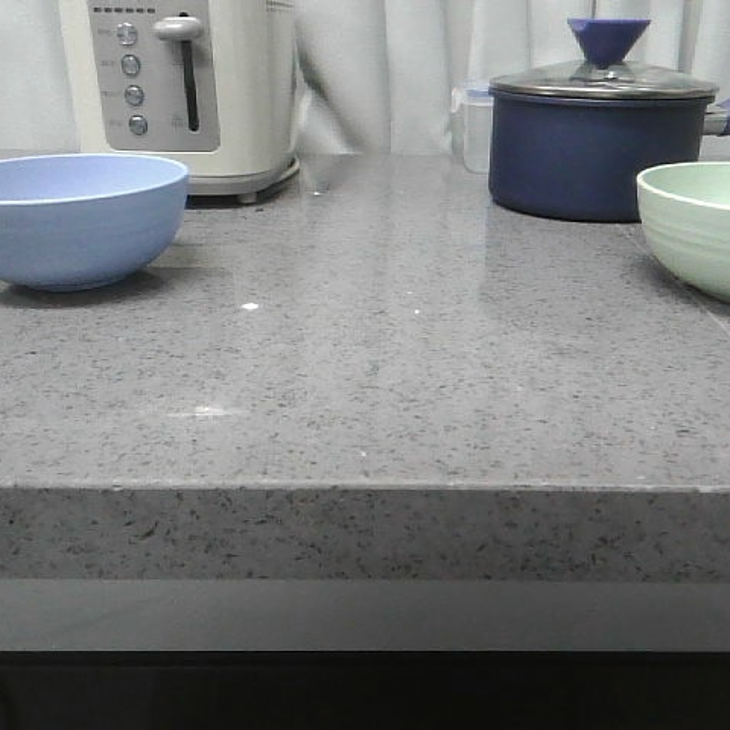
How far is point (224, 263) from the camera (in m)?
0.591
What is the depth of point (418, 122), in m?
0.811
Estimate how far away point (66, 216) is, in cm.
35.9
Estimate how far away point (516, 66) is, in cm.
80.0
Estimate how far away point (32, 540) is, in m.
0.252
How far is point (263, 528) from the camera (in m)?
0.249
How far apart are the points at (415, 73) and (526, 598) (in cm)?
64.0
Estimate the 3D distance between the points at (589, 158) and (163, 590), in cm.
40.1
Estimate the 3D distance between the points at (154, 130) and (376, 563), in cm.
42.1
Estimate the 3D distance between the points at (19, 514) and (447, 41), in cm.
73.8
